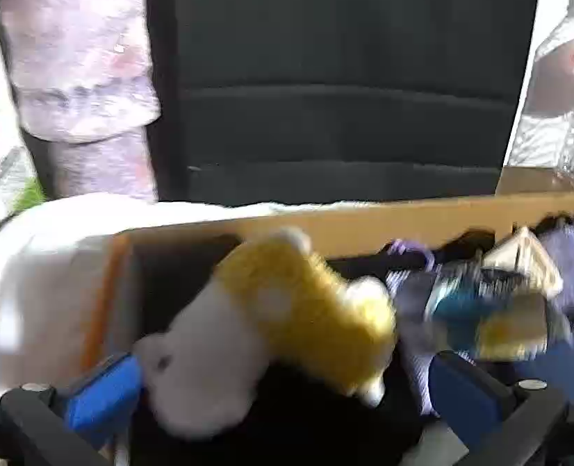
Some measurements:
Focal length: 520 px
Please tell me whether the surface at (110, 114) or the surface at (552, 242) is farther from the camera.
The surface at (110, 114) is farther.
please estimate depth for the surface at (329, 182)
About 40.3 centimeters from the camera.
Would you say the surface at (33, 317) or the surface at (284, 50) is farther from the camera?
The surface at (284, 50) sits farther back.
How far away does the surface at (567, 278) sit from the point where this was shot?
The surface at (567, 278) sits about 28.8 centimeters away.
